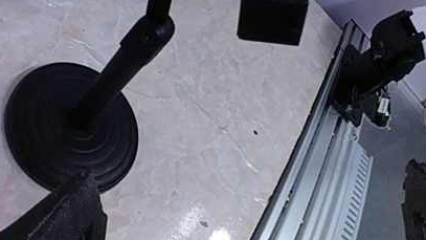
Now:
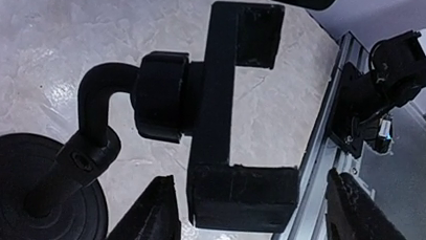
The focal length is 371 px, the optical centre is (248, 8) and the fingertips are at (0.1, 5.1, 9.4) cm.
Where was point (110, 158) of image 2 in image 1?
[166, 37]
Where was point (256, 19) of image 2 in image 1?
out of view
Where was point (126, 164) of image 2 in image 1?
[153, 100]
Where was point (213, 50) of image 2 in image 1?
out of view
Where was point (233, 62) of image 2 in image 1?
out of view
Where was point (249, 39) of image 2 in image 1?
out of view
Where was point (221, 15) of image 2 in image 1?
out of view
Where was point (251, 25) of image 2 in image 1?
out of view
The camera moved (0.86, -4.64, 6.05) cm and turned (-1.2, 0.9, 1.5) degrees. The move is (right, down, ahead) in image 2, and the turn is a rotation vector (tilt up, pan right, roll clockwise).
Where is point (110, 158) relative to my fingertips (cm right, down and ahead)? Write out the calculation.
In image 1: (166, 37)
Lens distortion: too large to triangulate
Estimated depth ~ 13.0 cm
Right of the camera ~ -5.4 cm
Down from the camera ~ 5.9 cm
Offset = (right, down, depth) - fingertips = (-5.4, 5.9, 13.0) - (0.1, 5.1, 9.4) = (-5.5, 0.8, 3.6) cm
Between the fingers? no
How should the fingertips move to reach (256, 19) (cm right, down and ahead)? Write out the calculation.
In image 1: out of view, so can't triangulate
Estimated depth ~ 12.2 cm
Right of the camera = (x - centre x) * depth / focal length = (256 - 248) * 12.2 / 371 = 0.3 cm
Down from the camera = (y - centre y) * depth / focal length = (19 - 8) * 12.2 / 371 = 0.4 cm
Offset = (right, down, depth) - fingertips = (0.3, 0.4, 12.2) - (0.1, 5.1, 9.4) = (0.2, -4.7, 2.8) cm
Between the fingers? no
